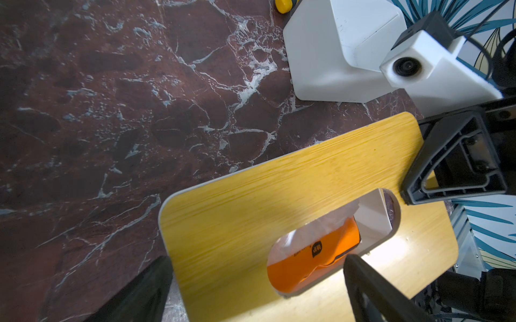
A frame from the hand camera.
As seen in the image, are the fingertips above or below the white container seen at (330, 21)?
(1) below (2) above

(1) below

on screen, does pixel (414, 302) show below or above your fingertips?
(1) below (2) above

(1) below

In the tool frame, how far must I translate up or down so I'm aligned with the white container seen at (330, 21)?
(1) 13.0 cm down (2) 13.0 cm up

(2) 13.0 cm up

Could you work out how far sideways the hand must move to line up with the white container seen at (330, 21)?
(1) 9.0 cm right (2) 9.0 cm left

(1) 9.0 cm right

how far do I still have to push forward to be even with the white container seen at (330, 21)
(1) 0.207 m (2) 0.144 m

(1) 0.207 m

